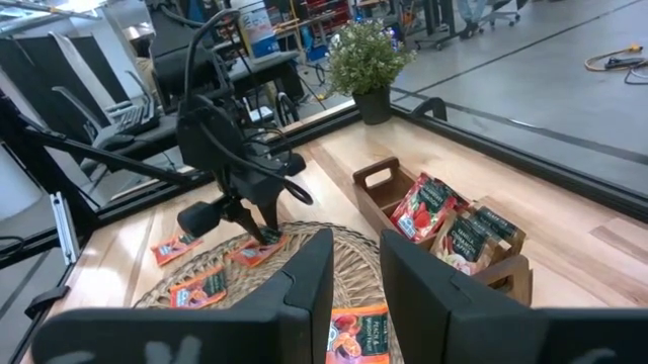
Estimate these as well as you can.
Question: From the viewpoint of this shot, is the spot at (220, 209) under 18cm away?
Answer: No

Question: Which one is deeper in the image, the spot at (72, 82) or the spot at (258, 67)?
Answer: The spot at (72, 82)

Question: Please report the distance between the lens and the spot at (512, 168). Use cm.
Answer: Approximately 47.3cm

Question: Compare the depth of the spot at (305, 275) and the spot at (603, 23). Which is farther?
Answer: The spot at (603, 23)

